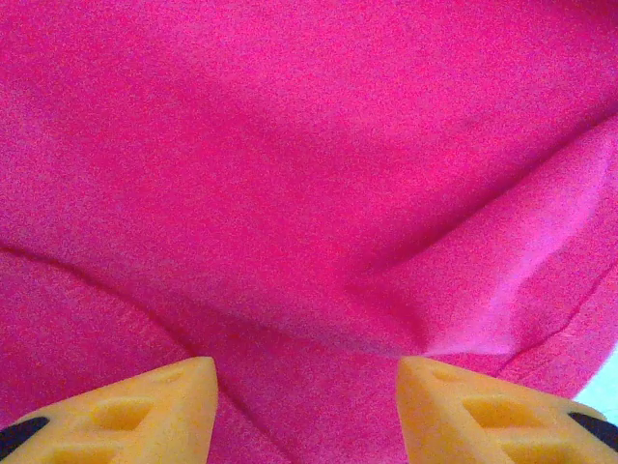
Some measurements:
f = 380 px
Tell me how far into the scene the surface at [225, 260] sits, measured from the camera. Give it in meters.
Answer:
about 0.11 m
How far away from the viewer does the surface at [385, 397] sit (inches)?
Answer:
about 5 in
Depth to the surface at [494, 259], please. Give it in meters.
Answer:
about 0.13 m
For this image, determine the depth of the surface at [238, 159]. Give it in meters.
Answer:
about 0.11 m
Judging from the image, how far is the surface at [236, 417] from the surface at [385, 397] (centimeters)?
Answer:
about 5 cm
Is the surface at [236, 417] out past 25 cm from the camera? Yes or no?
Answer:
no
